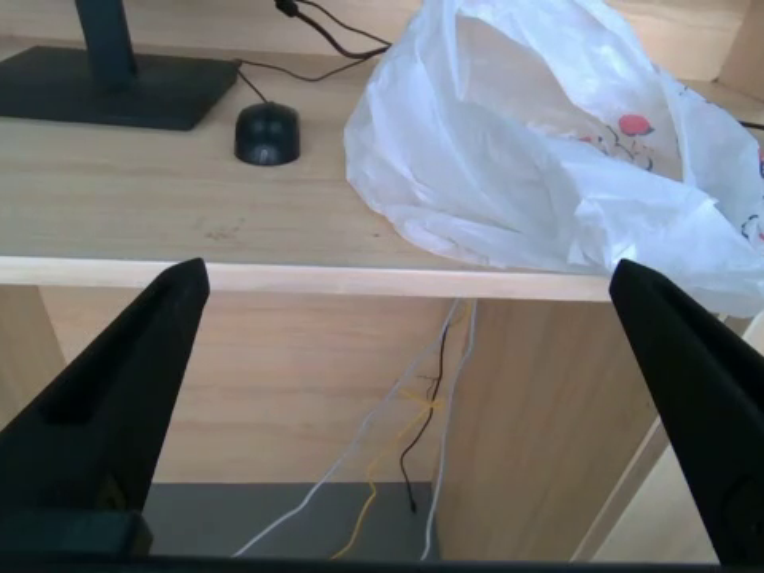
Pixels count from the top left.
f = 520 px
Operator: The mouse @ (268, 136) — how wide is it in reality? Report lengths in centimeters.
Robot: about 5 centimeters
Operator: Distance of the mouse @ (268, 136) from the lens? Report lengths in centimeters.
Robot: about 41 centimeters
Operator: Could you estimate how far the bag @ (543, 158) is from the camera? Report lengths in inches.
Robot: about 9 inches
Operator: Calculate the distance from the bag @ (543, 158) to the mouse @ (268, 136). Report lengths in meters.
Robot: about 0.24 meters
